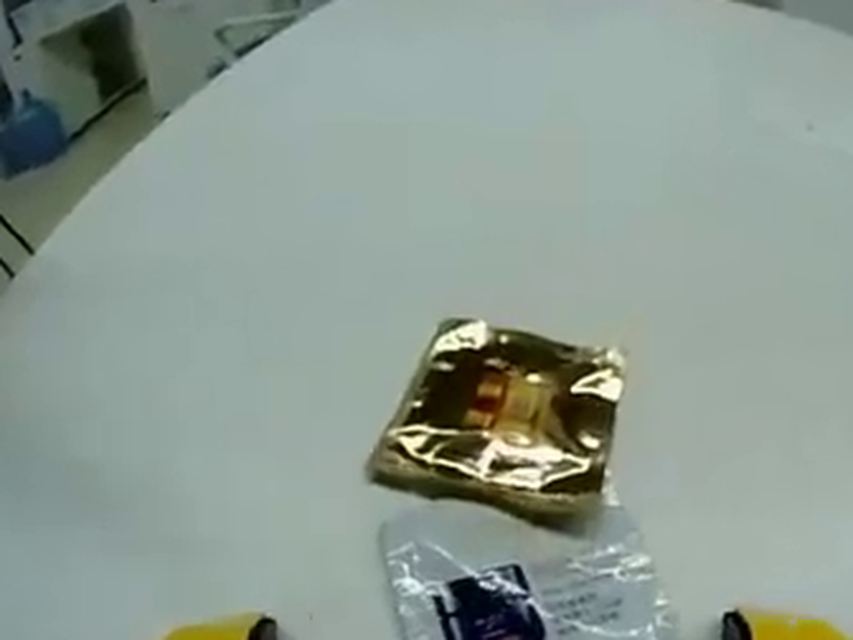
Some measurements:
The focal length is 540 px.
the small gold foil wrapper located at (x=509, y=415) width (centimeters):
6.2
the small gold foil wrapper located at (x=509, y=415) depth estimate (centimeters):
15.7
